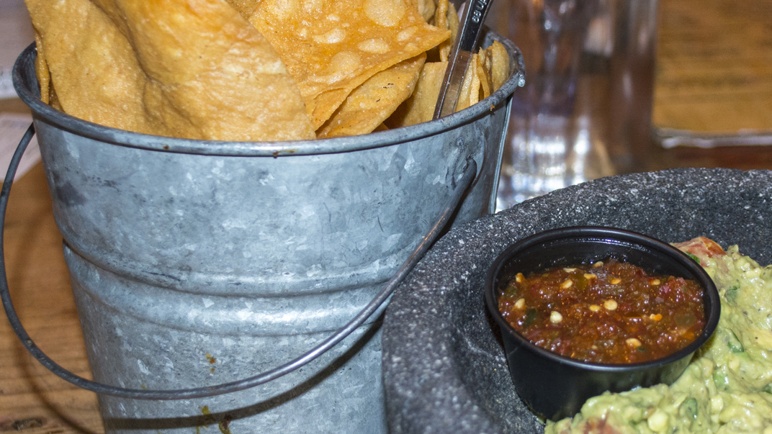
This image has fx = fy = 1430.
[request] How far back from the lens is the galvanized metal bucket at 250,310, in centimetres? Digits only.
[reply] 42.4
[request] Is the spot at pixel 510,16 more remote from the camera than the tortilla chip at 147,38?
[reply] yep
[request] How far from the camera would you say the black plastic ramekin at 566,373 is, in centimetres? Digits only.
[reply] 39.3
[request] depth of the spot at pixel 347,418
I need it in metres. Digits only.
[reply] 0.446
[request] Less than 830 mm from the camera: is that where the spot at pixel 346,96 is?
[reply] yep
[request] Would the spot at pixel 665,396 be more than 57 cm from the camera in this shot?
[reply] nope
